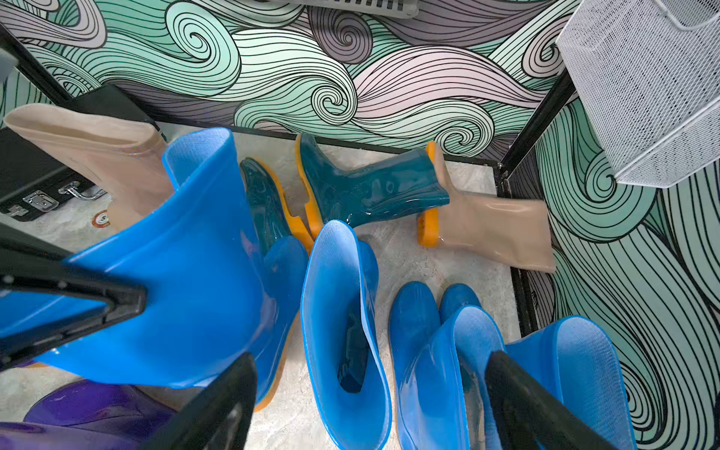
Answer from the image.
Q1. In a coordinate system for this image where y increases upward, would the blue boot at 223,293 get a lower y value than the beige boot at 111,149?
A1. yes

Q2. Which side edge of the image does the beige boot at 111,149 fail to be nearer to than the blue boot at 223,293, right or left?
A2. right

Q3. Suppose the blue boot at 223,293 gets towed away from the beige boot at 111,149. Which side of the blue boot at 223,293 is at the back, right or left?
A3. left

